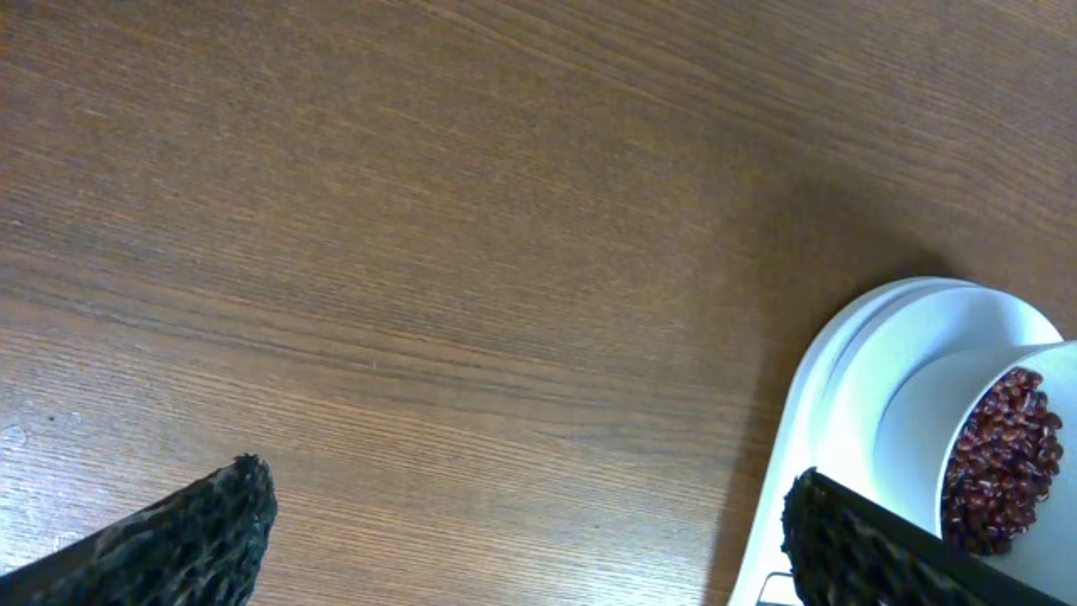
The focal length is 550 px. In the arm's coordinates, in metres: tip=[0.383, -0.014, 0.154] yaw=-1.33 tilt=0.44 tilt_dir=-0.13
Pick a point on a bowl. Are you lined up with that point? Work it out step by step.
Bowl: pixel (917, 413)
Going straight down, the gripper lands at: (477, 360)
Offset right in the picture ~ 0.183 m
Offset up in the picture ~ -0.017 m
Picture right, in the arm's axes = (cos(yaw), sin(yaw)) = (cos(-1.33), sin(-1.33)) = (0.238, -0.971)
Picture up, in the arm's axes = (-sin(yaw), cos(yaw)) = (0.971, 0.238)
Move = offset right * picture right + offset up * picture up = 0.183 * (0.238, -0.971) + (-0.017) * (0.971, 0.238) = (0.027, -0.182) m
Goal = tip + move = (0.383, -0.014) + (0.027, -0.182) = (0.410, -0.196) m
Distance to move = sqrt(0.027**2 + (-0.182)**2) = 0.184 m
Lined up (within 0.02 m)? 0.184 >= 0.02, so no
